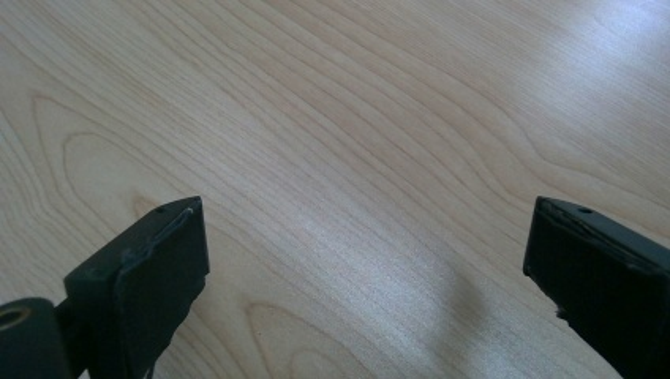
<question>In this image, which is closer: the surface at (206, 171) or the surface at (550, 343)?</question>
<answer>surface at (550, 343)</answer>
<question>How far into the scene is the surface at (329, 19), counting from the camera, in centimeters?</question>
<answer>17.6</answer>
<question>I want to know how far the surface at (489, 153) is from the camera. Answer in centimeters.</question>
<answer>14.2</answer>
<question>What distance separates the surface at (225, 117) from the camera, in centimeters?</question>
<answer>14.3</answer>
<question>Estimate how far the surface at (206, 171) lies from the surface at (489, 153) in the physical scene. Answer in centimeters.</question>
<answer>11.4</answer>
<question>what is distance between the surface at (550, 343) and the surface at (225, 117)
Answer in centimeters.</question>
<answer>14.3</answer>
<question>Need depth of the surface at (602, 138) from the camera. Answer in centimeters.</question>
<answer>14.9</answer>
